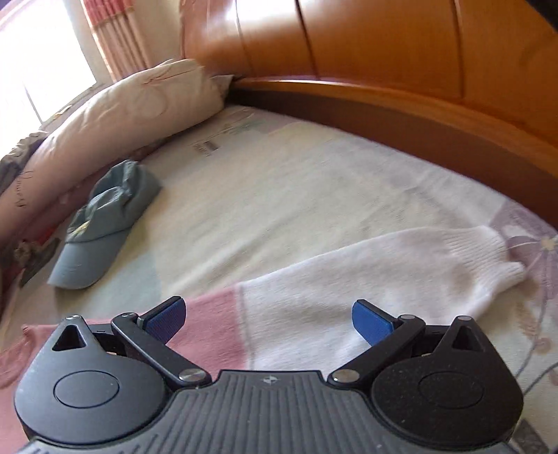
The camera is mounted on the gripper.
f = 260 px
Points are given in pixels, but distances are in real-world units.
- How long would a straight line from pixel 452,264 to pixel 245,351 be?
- A string stretched from pixel 452,264 to pixel 245,351 would measure 152 mm.
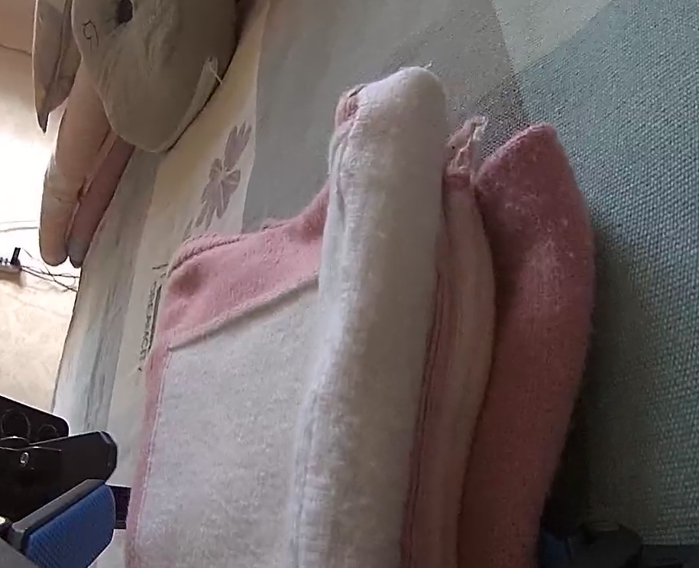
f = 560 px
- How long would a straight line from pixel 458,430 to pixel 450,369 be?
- A string stretched from pixel 458,430 to pixel 450,369 would measure 12 mm.
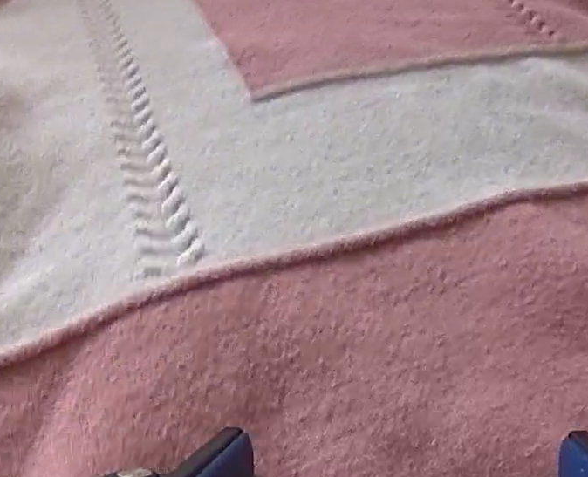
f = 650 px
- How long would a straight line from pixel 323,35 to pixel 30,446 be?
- A string stretched from pixel 323,35 to pixel 30,446 would measure 249 mm.
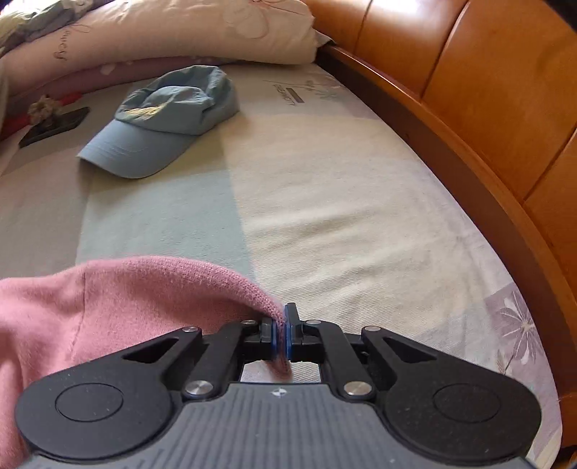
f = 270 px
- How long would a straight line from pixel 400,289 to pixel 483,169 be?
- A string stretched from pixel 400,289 to pixel 483,169 would measure 233 mm.
